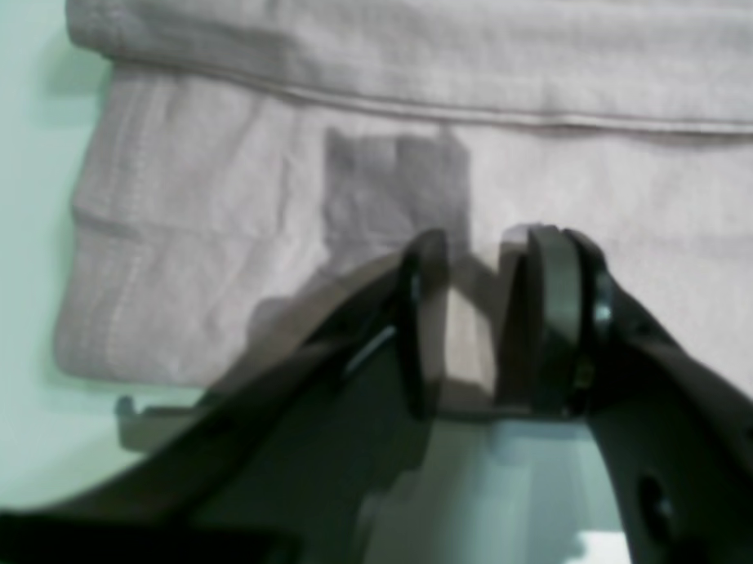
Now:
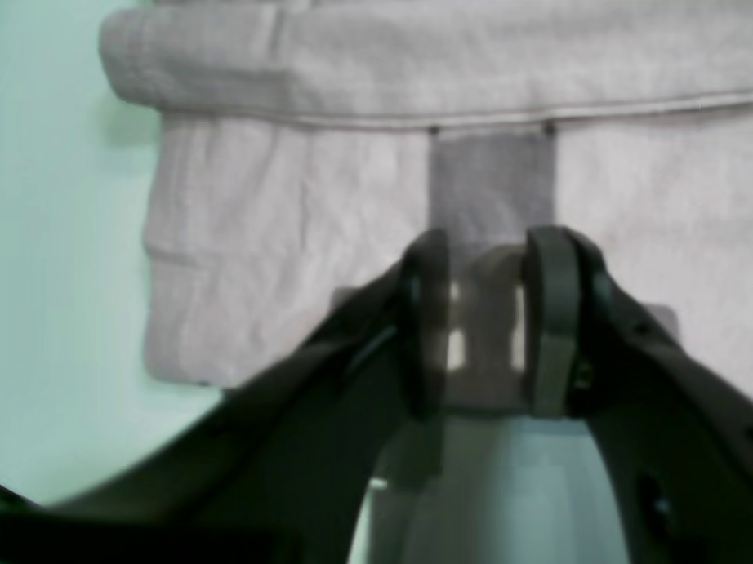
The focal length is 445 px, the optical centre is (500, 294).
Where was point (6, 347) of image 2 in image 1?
out of view
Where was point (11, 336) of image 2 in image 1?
out of view
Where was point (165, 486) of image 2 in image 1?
on the gripper
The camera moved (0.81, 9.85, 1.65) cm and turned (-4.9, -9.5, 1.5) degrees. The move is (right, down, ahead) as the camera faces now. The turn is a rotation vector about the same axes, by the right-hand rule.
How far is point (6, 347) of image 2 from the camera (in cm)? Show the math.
Match in image 1: out of view, so can't triangulate
Depth by eye ≈ 16.8 cm
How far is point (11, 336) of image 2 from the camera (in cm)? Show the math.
Match in image 1: out of view, so can't triangulate
Depth by eye ≈ 16.8 cm
